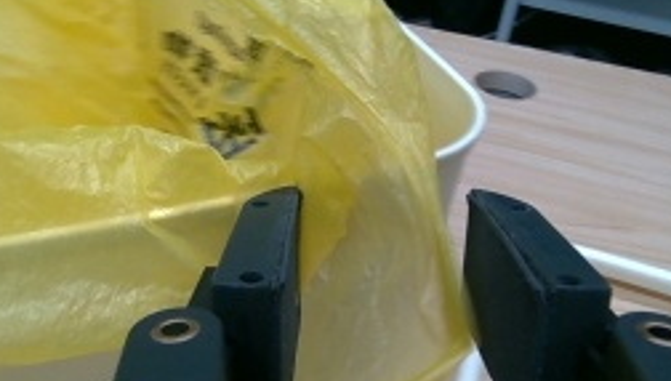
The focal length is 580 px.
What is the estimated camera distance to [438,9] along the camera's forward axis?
2055 millimetres

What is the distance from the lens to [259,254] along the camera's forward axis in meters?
0.082

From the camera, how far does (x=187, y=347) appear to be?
0.215ft

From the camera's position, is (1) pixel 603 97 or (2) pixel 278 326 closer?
(2) pixel 278 326

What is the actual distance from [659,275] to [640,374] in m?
0.267

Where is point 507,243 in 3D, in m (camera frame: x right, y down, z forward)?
(0.026, 0.008, 0.086)

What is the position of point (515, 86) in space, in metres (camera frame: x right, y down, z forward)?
(0.143, -0.083, 0.462)

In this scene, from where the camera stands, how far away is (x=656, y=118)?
1.431ft

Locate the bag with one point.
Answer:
(35,145)

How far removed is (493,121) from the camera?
41.7 centimetres

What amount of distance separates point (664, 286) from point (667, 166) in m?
0.128

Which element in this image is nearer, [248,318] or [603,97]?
[248,318]

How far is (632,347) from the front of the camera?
0.214ft

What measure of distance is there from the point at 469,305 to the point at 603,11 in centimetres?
184.2

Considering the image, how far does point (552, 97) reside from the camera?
0.453m

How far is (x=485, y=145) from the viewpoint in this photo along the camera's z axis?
1.283 feet

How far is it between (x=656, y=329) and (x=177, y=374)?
5.6 centimetres
